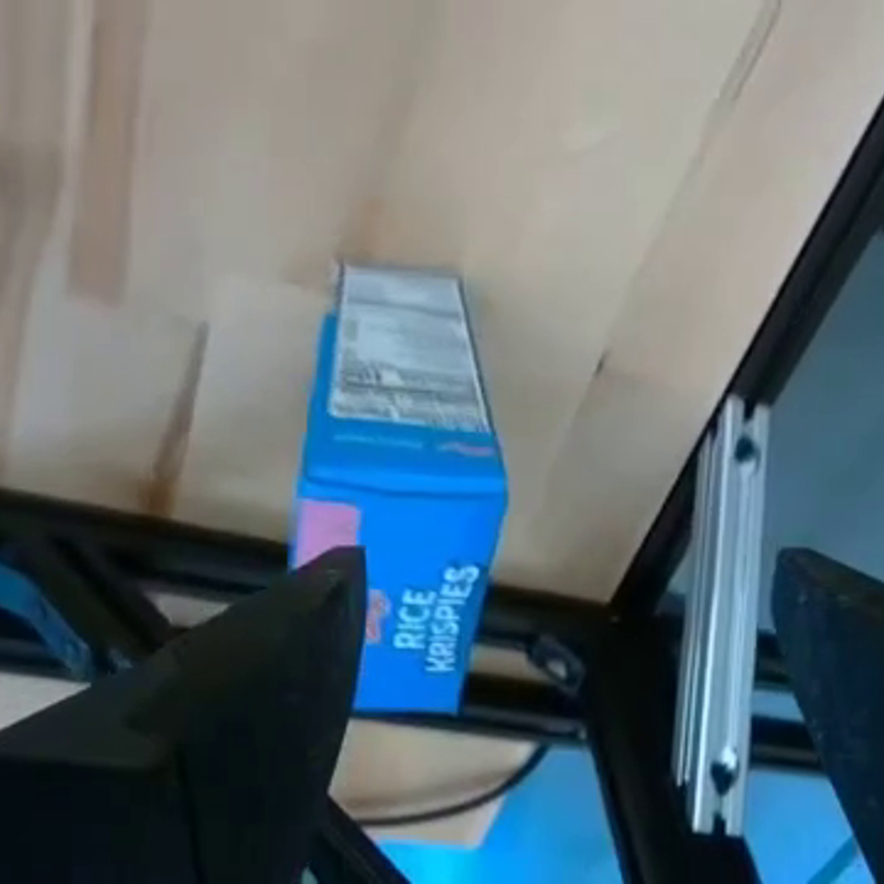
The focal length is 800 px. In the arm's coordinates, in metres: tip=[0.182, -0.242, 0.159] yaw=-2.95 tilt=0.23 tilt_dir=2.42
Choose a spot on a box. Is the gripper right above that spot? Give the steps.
Box: pixel (401, 487)
Where the gripper would land: (466, 242)
Gap right in the picture: about -0.025 m
Gap up in the picture: about -0.020 m
Picture right, in the arm's axes = (cos(yaw), sin(yaw)) = (cos(-2.95), sin(-2.95)) = (-0.982, -0.190)
Picture up, in the arm's axes = (-sin(yaw), cos(yaw)) = (0.190, -0.982)
Move = gap right * picture right + gap up * picture up = -0.025 * (-0.982, -0.190) + (-0.020) * (0.190, -0.982) = (0.021, 0.024) m
Goal = tip + move = (0.182, -0.242) + (0.021, 0.024) = (0.203, -0.218) m
Distance to move = sqrt(0.021^2 + 0.024^2) = 0.032 m
Lined up (within 0.02 m)? 0.032 >= 0.02, so no
